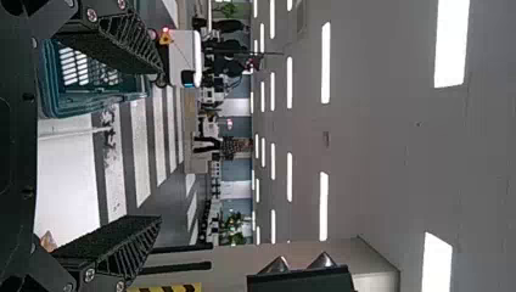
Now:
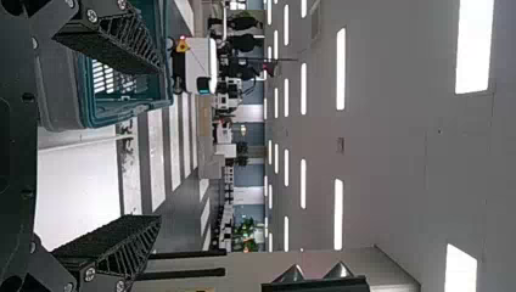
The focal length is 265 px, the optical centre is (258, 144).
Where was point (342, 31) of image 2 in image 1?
[327, 25]
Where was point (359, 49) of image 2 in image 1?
[343, 43]
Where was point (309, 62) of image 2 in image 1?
[295, 56]
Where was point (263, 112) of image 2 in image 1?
[249, 106]
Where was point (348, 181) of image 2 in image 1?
[333, 175]
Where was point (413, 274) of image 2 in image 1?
[393, 262]
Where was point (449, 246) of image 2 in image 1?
[427, 234]
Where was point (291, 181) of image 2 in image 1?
[278, 175]
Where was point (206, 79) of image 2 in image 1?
[190, 72]
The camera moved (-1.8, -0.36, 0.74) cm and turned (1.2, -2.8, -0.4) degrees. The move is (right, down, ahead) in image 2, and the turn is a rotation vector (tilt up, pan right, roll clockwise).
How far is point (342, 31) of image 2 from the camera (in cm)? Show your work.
Same point in image 1: (327, 25)
Lens distortion: small
Corrected for the turn = (327, 25) rotated by (-1.2, 2.8, 0.4) degrees = (341, 31)
Parallax in x = 341 - 342 = -1 px, too small to triangulate
Estimated depth ≈ 417.3 cm
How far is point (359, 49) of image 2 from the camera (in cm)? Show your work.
Same point in image 1: (343, 43)
Lens distortion: small
Corrected for the turn = (343, 43) rotated by (-1.2, 2.8, 0.4) degrees = (357, 48)
Parallax in x = 357 - 359 = -2 px, too small to triangulate
Estimated depth ≈ 360.6 cm
